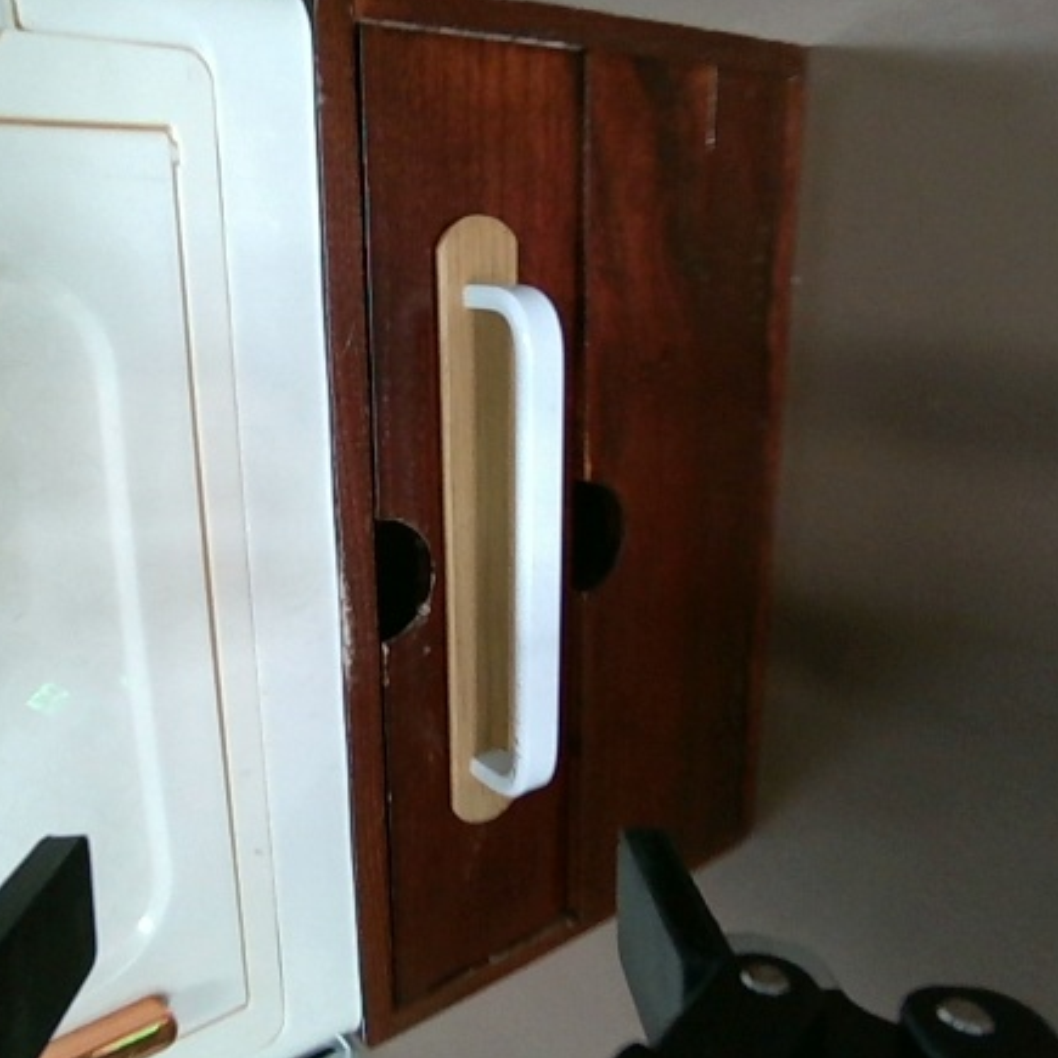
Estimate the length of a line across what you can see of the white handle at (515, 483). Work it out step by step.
True size ≈ 16.7 cm
Edges: (514, 285), (519, 793)
Size in pixels = √((519 - 514)² + (793 - 285)²) = 508 px
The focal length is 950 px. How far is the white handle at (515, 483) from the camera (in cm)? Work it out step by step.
Depth = focal length · true size / size in pixels = 950 · 16.7 / 508 = 31.2 cm
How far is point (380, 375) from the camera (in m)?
0.28
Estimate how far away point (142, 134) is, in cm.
23.2
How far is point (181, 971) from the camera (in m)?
0.29
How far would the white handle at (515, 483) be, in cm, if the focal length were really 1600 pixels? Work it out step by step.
Depth = focal length · true size / size in pixels = 1600 · 16.7 / 508 = 52.6 cm
